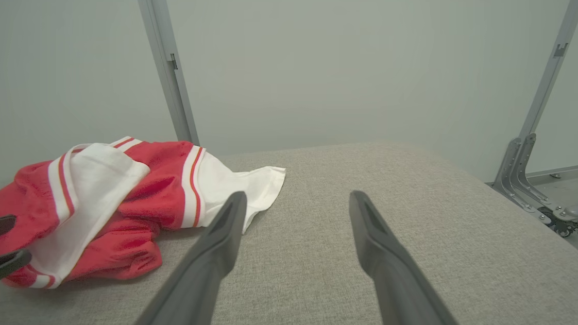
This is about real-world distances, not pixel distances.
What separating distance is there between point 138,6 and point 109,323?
0.642m

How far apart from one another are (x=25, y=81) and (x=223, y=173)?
0.670 m

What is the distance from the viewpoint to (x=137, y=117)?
673 millimetres

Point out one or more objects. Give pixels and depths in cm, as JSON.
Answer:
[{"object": "pale wall", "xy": [350, 46], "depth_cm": 61.6}]

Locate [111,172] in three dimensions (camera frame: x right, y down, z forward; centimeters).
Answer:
(-15.7, 0.9, 22.5)

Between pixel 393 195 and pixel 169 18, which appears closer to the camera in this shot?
pixel 393 195

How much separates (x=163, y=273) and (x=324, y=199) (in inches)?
6.91

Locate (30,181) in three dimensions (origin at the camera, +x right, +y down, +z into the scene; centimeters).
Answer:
(-19.9, 1.5, 19.1)

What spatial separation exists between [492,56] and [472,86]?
0.082 meters

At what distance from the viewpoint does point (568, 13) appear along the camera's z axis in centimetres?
58.5

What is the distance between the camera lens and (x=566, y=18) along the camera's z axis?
1.936ft

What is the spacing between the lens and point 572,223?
0.660 meters

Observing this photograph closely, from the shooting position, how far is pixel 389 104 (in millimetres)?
685

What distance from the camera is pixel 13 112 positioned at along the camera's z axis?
24.67 inches

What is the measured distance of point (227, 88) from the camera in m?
0.649

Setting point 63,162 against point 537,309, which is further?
point 63,162

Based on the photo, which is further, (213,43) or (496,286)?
(213,43)

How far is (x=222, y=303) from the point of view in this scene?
179mm
